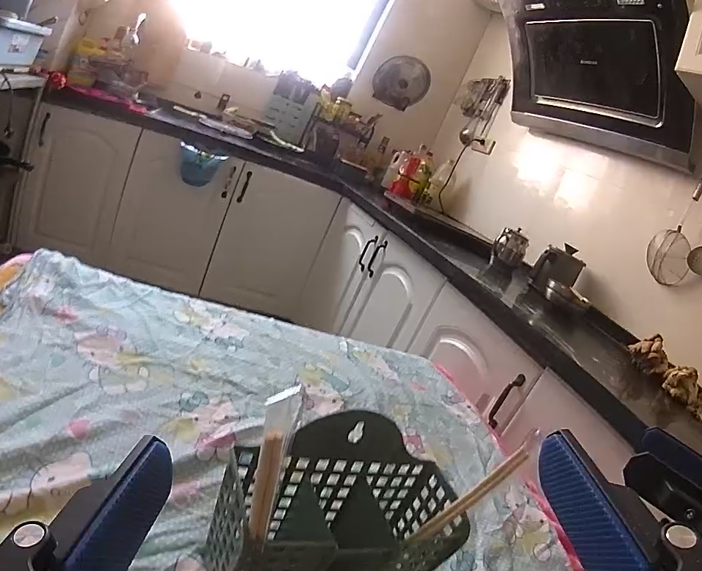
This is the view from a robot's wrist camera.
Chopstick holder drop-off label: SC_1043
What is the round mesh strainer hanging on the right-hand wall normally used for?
It is used to drain liquid from food or lift food out of hot liquid.

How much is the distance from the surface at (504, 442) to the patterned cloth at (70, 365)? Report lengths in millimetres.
727 mm

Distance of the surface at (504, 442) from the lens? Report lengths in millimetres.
781 mm

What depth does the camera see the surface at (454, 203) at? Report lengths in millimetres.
2073 mm

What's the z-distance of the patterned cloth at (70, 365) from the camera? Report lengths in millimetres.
426 mm

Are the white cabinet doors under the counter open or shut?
Shut

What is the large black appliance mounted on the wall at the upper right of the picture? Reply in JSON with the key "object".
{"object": "range hood"}

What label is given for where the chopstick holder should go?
SC_1043

